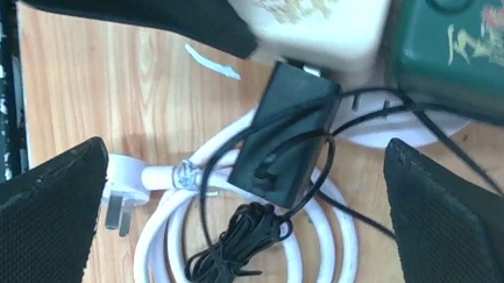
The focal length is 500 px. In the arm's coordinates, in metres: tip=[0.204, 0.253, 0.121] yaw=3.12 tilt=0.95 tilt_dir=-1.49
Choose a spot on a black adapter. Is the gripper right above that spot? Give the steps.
Black adapter: pixel (277, 156)
Where the gripper would land: (258, 145)
Gap right in the image ≈ 0.007 m
Gap up in the image ≈ -0.003 m
Image right, in the arm's axes = (cos(yaw), sin(yaw)) = (cos(3.12), sin(3.12)) = (-1.000, 0.022)
Image up, in the arm's axes = (-sin(yaw), cos(yaw)) = (-0.022, -1.000)
Move = gap right * image right + gap up * image up = 0.007 * (-1.000, 0.022) + (-0.003) * (-0.022, -1.000) = (-0.007, 0.003) m
Target = tip + move = (0.204, 0.253) + (-0.007, 0.003) = (0.197, 0.256) m
Distance to move = sqrt((-0.007)^2 + 0.003^2) = 0.008 m
Lined up (within 0.02 m)? 0.008 < 0.02, so yes
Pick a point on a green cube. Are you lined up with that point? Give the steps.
Green cube: pixel (483, 58)
Where the gripper would land: (258, 145)
Gap right in the image ≈ 0.070 m
Gap up in the image ≈ 0.028 m
Image right, in the arm's axes = (cos(yaw), sin(yaw)) = (cos(3.12), sin(3.12)) = (-1.000, 0.022)
Image up, in the arm's axes = (-sin(yaw), cos(yaw)) = (-0.022, -1.000)
Move = gap right * image right + gap up * image up = 0.070 * (-1.000, 0.022) + 0.028 * (-0.022, -1.000) = (-0.071, -0.026) m
Target = tip + move = (0.204, 0.253) + (-0.071, -0.026) = (0.133, 0.227) m
Distance to move = sqrt((-0.071)^2 + (-0.026)^2) = 0.076 m
Lined up (within 0.02 m)? 0.076 >= 0.02, so no
